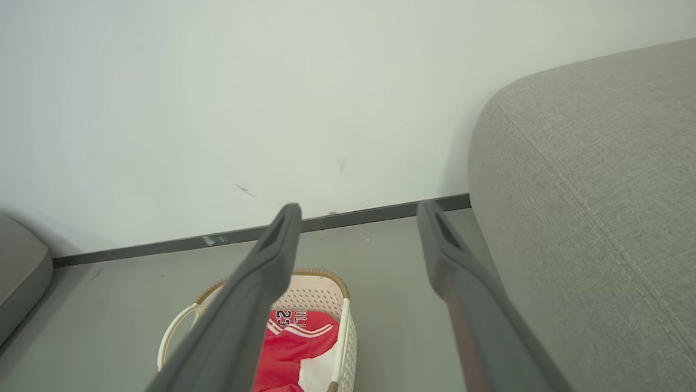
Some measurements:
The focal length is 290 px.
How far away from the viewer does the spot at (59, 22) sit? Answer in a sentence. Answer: The camera is separated from the spot at (59, 22) by 48.4 cm.
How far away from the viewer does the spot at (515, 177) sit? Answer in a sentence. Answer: The camera is separated from the spot at (515, 177) by 34.3 cm.
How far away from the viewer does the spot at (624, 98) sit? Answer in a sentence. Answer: The camera is separated from the spot at (624, 98) by 29.7 cm.
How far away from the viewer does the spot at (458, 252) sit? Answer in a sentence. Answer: The camera is separated from the spot at (458, 252) by 8.2 cm.
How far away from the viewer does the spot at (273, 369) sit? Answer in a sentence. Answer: The camera is separated from the spot at (273, 369) by 44.2 cm.
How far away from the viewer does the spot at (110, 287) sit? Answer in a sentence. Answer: The camera is separated from the spot at (110, 287) by 83.5 cm.
